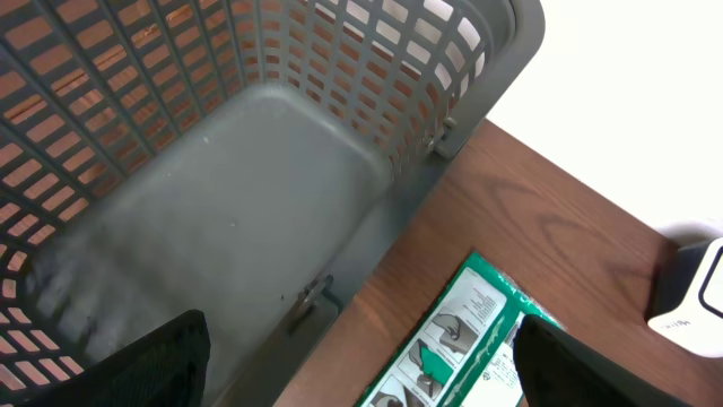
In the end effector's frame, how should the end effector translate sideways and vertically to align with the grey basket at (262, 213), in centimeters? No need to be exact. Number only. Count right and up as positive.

(-12, -13)

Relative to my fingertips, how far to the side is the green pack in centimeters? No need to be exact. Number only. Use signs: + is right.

+9

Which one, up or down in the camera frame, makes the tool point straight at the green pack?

down

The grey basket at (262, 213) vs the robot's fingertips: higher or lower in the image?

higher

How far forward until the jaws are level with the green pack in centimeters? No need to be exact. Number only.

20

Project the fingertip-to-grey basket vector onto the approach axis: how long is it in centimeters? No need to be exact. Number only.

31

